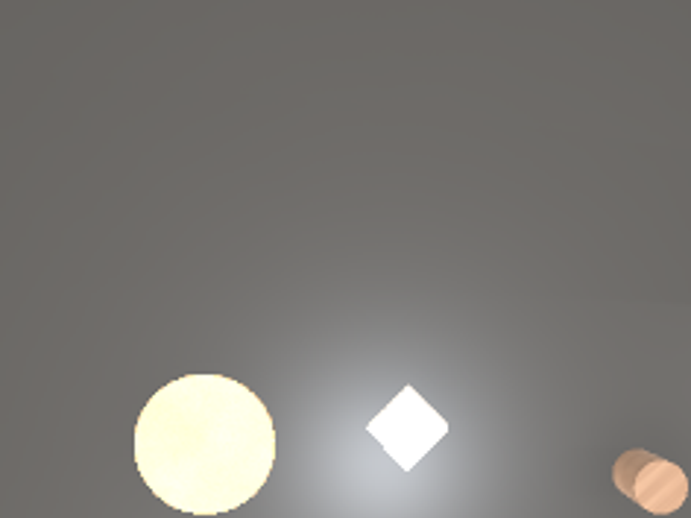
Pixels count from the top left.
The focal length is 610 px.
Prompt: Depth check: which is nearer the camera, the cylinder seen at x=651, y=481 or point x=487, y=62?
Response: cylinder seen at x=651, y=481

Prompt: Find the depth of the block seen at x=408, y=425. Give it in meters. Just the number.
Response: 0.372

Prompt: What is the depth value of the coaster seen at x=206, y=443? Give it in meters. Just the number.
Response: 0.420

